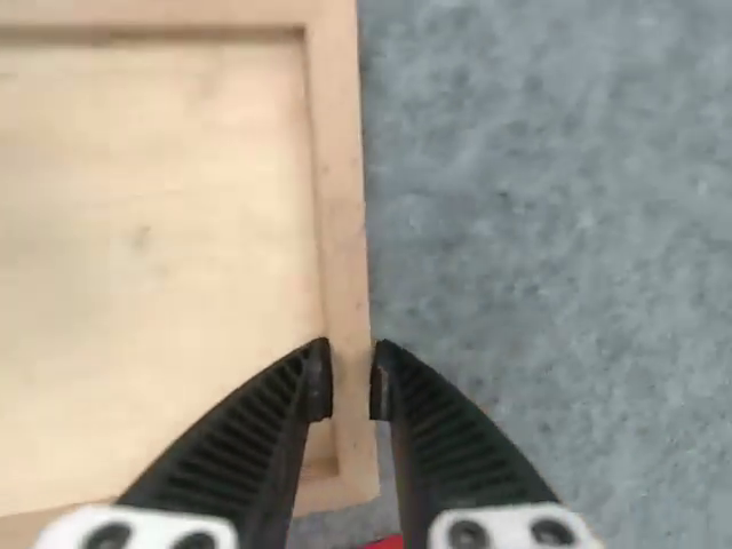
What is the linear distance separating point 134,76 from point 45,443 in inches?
3.45

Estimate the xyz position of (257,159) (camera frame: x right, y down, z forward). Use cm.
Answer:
(-2.7, -2.7, 11.9)

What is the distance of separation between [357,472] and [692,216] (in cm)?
12.9

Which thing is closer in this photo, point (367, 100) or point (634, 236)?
point (367, 100)

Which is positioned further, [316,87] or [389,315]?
[389,315]

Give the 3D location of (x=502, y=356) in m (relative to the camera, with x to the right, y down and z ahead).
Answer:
(0.039, 0.025, 0.159)

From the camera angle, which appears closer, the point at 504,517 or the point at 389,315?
the point at 504,517

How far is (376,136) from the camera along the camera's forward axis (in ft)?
0.419

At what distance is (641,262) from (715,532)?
14.2cm

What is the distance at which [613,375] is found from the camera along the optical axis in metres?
0.174

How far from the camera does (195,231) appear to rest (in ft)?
0.387

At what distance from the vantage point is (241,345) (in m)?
0.133

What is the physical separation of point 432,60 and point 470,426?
0.086 metres

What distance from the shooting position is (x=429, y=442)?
0.094 meters

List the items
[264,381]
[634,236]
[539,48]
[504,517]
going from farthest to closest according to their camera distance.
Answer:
[634,236] → [539,48] → [264,381] → [504,517]

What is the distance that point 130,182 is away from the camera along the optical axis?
0.110 meters

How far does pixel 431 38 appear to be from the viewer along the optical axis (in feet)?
0.409

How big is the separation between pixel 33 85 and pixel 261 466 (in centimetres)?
8.6

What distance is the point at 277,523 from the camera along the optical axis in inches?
3.48

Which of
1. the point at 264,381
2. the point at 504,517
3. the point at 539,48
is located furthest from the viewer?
the point at 539,48

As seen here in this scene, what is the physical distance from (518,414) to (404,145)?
9.5 centimetres

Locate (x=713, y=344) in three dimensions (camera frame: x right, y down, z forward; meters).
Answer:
(0.119, 0.025, 0.183)

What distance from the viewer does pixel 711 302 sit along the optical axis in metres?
0.177
